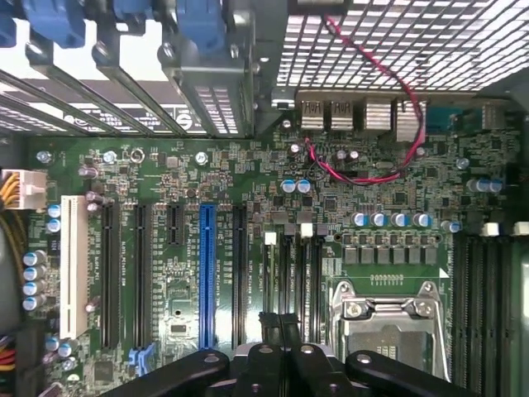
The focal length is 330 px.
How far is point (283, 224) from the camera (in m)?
0.21
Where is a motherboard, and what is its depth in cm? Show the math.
Location: (192, 236)
Edge pixels: (34, 267), (453, 246)
Size in pixels = sqrt((453 - 34)**2 + (267 - 246)**2) = 420 px
Physical size ~ 27.1 cm
Depth = focal length * physical size / size in pixels = 330 * 27.1 / 420 = 21.3 cm
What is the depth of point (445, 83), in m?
0.17
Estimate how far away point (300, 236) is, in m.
0.21
